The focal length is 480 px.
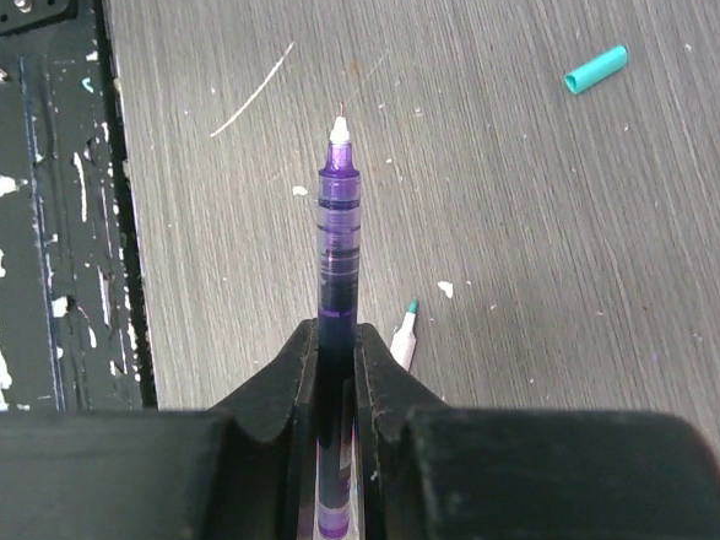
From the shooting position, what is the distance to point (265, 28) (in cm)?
31.2

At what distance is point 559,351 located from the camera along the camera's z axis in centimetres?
26.4

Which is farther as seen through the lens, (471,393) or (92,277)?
(92,277)

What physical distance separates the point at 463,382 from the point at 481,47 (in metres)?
0.195

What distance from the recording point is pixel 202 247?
30.6 centimetres

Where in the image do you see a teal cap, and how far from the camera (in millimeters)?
(596, 69), 265 millimeters

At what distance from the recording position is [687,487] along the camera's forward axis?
3.1 centimetres

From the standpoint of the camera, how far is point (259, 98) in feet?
1.013

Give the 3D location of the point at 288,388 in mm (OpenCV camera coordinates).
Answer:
(-13, 22, 90)

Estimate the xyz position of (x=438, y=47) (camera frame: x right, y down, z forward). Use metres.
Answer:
(0.047, -0.134, 0.291)

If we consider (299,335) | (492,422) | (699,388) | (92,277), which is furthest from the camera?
(92,277)

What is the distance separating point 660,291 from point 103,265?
33.7cm

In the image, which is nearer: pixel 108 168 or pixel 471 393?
pixel 471 393

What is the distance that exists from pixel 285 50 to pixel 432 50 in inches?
3.69

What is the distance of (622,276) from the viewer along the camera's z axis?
262mm

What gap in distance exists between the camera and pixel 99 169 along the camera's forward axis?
32.5cm

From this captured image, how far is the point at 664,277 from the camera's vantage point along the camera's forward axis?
0.258 m

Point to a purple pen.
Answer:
(337, 238)

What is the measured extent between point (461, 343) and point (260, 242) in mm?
135
